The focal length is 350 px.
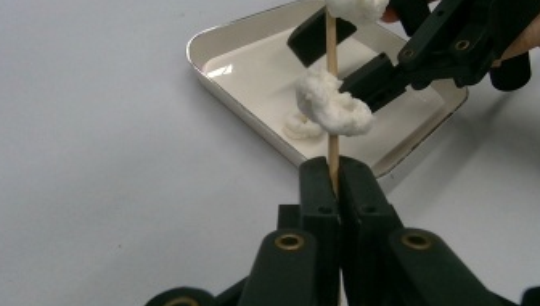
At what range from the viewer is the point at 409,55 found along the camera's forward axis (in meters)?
0.153

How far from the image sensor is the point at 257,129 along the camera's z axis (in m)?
0.196

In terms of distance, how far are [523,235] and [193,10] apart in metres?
0.278

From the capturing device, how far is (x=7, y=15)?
25.3cm

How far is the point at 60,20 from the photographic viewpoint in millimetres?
257

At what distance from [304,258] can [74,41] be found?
0.805ft

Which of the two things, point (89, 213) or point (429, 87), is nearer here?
point (89, 213)

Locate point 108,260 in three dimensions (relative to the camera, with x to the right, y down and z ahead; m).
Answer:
(-0.067, 0.045, 0.148)

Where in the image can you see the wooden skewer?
(331,62)

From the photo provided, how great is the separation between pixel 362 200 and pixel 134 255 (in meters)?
0.112

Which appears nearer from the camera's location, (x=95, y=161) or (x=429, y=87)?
(x=95, y=161)

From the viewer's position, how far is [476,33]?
142mm

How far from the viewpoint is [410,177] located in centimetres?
19.8

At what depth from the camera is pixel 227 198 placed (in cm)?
17.4

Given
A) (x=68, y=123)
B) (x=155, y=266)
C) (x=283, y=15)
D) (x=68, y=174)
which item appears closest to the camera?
(x=155, y=266)

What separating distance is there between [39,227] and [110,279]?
0.133ft

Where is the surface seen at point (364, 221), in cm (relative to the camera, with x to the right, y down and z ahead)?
(2.0, 1.4, 7.1)

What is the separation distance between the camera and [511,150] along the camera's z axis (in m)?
0.223
